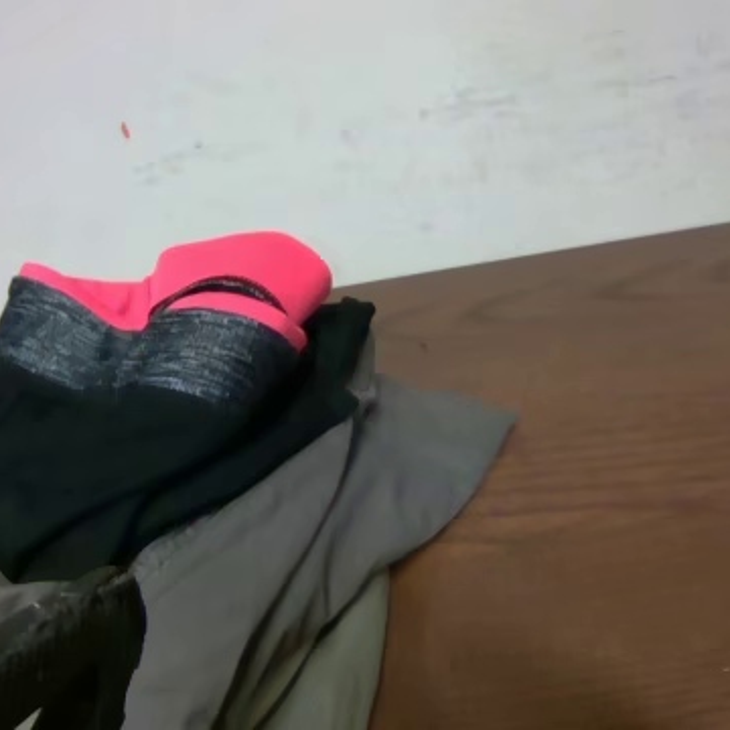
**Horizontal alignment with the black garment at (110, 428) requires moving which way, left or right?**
left

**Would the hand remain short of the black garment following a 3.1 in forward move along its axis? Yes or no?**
yes

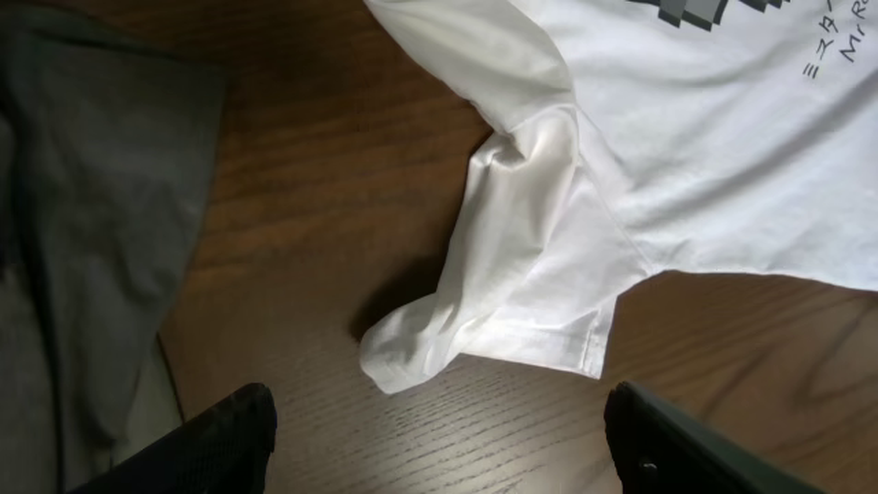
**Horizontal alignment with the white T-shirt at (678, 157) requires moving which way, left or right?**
right

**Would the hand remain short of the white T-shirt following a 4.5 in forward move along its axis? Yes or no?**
yes

